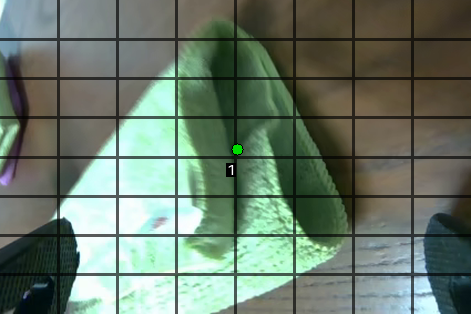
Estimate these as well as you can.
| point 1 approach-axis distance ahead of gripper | 4.5 centimeters. |
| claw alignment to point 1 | Left 0.2 centimeters / up 0.3 centimeters. |
